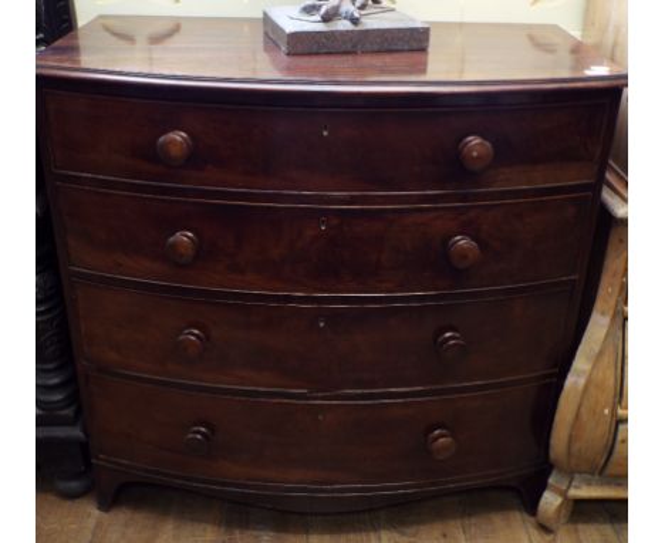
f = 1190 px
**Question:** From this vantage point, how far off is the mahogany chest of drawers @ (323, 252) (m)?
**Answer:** The mahogany chest of drawers @ (323, 252) sits about 2.15 m away.

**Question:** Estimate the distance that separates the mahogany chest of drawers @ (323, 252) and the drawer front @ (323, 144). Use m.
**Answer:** roughly 0.21 m

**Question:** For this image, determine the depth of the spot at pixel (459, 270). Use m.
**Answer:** 2.20 m from the camera.

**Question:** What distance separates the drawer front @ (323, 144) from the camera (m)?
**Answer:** Depth: 2.06 m.

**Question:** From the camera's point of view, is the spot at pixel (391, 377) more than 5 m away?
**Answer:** no

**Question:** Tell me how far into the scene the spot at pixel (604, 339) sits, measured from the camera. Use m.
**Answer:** The spot at pixel (604, 339) sits about 2.33 m away.

